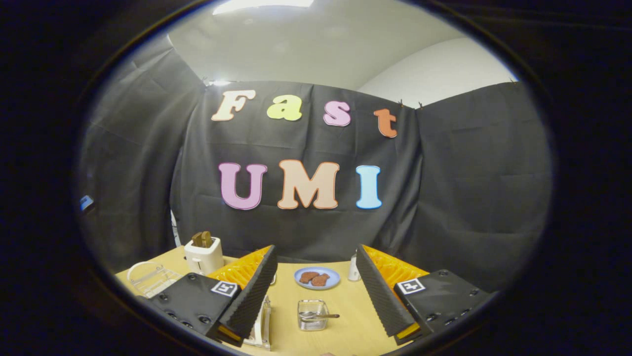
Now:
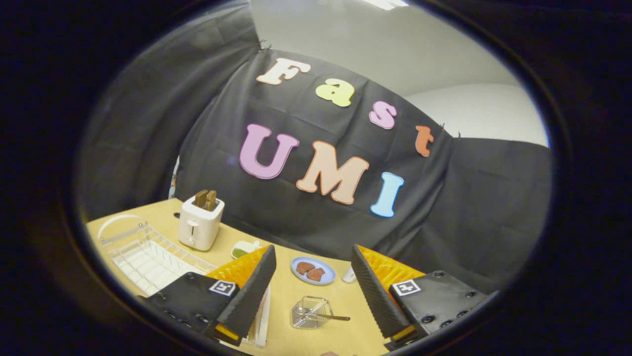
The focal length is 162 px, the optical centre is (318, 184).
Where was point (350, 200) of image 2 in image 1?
[334, 204]
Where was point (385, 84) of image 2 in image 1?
[332, 83]
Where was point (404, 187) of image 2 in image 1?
[382, 173]
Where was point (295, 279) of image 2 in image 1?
[300, 288]
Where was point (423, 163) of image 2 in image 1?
[394, 144]
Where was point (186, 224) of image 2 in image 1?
[192, 261]
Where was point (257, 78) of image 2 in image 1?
[212, 118]
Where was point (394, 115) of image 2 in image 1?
[348, 110]
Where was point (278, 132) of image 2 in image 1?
[246, 164]
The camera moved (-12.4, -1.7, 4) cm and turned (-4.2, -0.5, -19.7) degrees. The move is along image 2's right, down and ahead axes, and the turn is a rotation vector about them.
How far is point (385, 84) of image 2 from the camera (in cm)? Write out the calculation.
Match in image 1: (332, 83)
Lens distortion: too large to triangulate
Estimated depth ≈ 216.3 cm
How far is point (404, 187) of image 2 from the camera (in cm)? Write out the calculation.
Match in image 1: (382, 173)
Lens distortion: too large to triangulate
Estimated depth ≈ 101.3 cm
